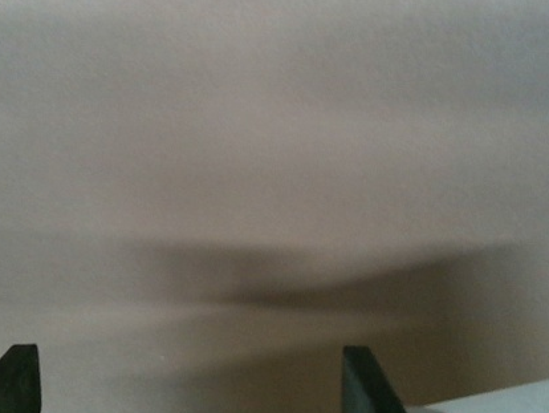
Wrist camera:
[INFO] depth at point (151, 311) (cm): 22.4
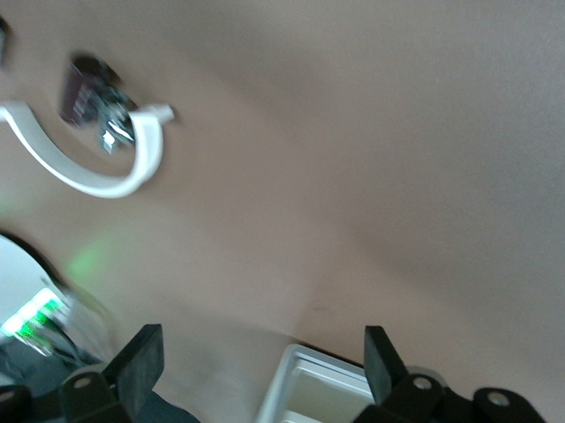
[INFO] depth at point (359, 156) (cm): 28.0
